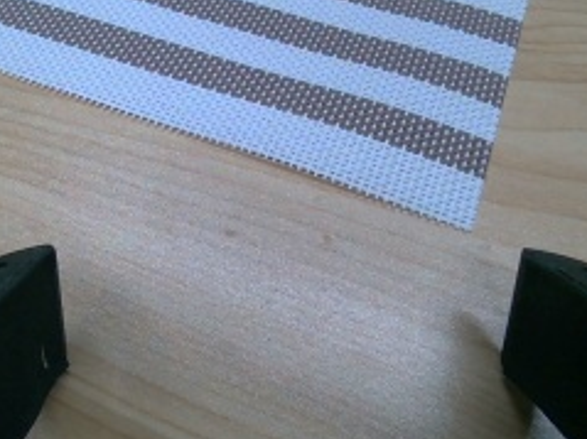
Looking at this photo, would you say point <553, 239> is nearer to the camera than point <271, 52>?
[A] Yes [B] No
A
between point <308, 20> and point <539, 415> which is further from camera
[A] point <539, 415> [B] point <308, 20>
B
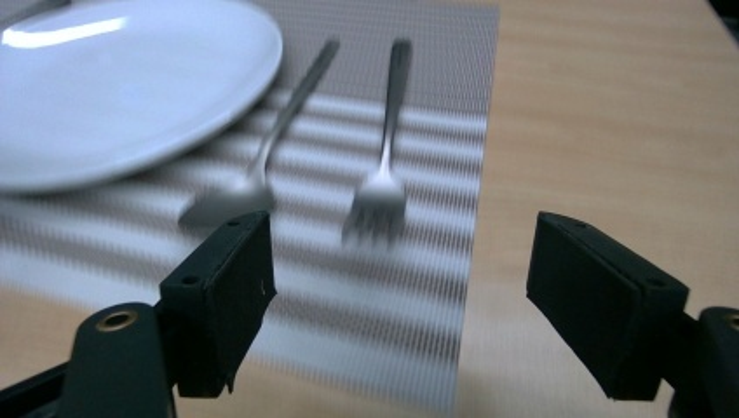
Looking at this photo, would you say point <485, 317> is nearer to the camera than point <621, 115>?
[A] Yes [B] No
A
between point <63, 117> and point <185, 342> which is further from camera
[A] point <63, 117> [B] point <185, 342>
A
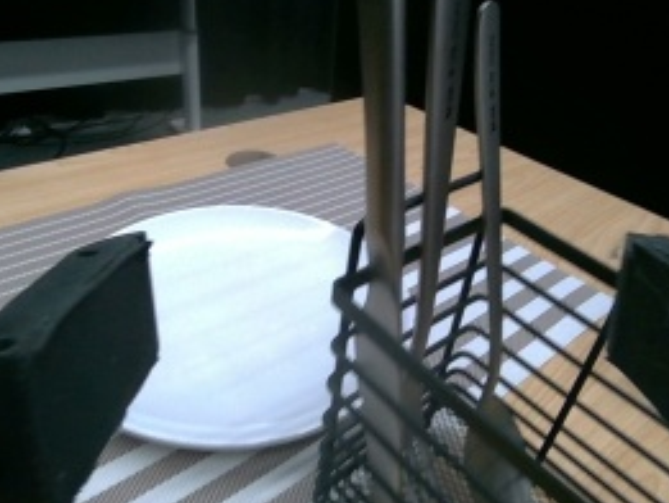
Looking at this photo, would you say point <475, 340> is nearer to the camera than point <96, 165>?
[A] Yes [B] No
A
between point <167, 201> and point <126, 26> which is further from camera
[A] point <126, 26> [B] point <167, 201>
A
